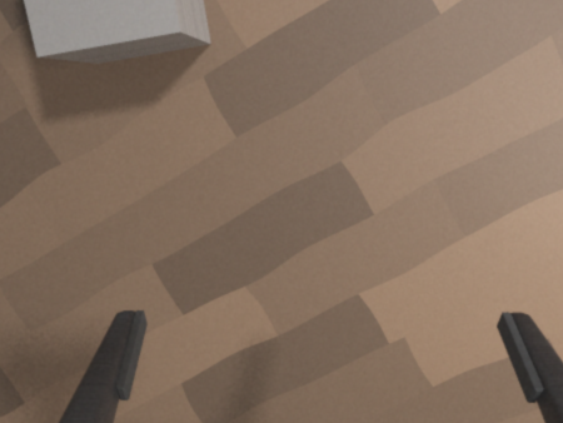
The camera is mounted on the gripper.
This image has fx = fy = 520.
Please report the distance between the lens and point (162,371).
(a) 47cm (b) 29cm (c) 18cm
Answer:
b
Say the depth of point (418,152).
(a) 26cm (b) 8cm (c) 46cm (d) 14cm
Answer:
a
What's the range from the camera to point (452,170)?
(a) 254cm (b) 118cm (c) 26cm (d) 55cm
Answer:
c
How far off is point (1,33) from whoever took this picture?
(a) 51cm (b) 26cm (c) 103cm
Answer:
b
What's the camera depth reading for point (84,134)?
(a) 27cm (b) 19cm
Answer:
a
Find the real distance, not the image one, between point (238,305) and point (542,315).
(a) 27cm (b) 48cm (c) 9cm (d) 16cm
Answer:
d
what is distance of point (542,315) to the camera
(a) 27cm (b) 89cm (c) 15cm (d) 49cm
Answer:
a
